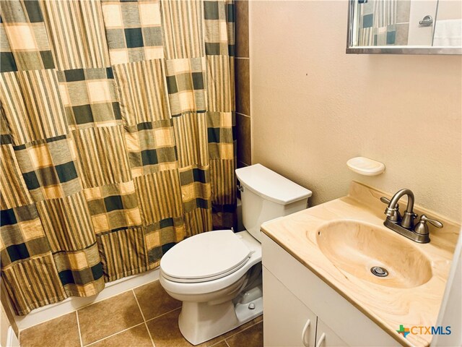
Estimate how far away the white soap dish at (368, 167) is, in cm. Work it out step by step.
Opposite edges: (346, 161), (384, 171)
True span ~ 14.9 cm
Apparent span = sqrt((384 - 346)**2 + (171 - 161)**2) = 39 px
Focal length ~ 330 px
Depth = focal length * true span / apparent span = 330 * 14.9 / 39 = 126.1 cm
